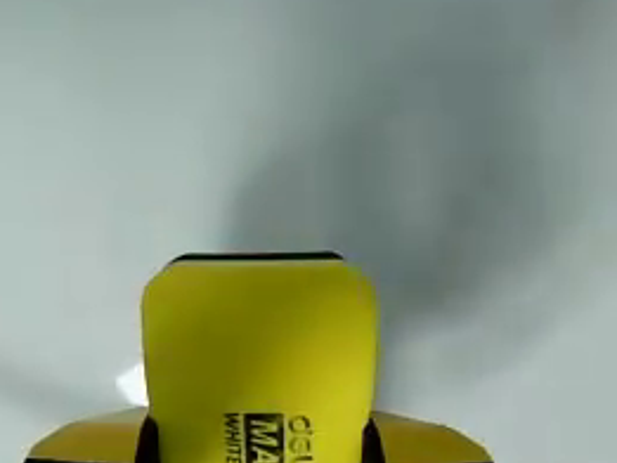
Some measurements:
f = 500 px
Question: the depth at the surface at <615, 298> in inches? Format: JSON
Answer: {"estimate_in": 6.5}

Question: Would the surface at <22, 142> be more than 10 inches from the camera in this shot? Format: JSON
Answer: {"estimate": false}

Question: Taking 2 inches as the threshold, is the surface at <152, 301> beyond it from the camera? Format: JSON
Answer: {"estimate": true}

